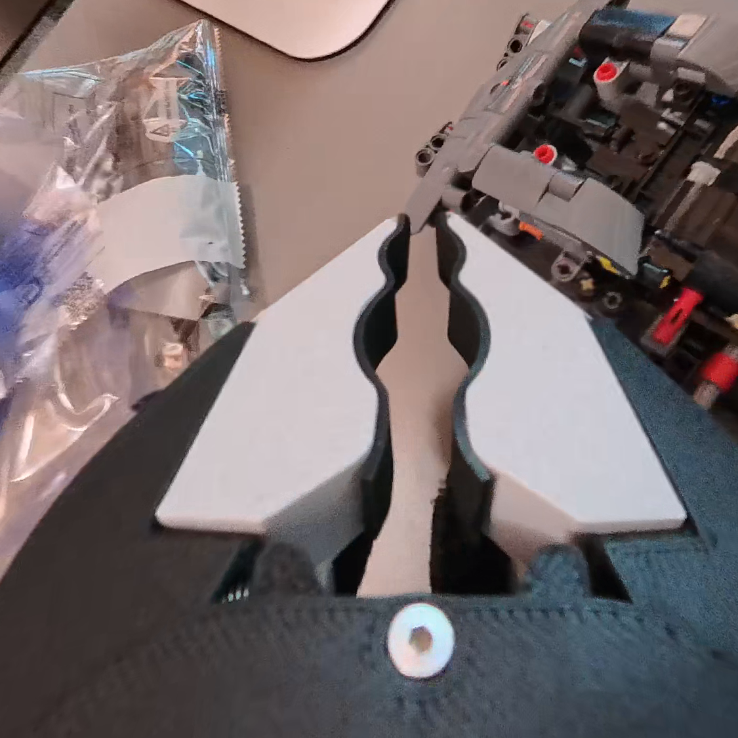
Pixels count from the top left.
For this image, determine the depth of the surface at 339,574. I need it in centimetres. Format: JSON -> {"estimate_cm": 19.3}
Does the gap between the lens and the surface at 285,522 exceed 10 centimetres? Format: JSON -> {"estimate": false}
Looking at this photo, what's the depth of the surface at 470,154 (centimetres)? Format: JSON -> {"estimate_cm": 15.1}
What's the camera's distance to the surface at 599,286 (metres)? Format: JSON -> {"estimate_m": 0.143}
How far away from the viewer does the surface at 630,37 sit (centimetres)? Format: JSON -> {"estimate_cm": 12.8}
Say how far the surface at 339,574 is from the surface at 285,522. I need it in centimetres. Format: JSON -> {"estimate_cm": 13.2}
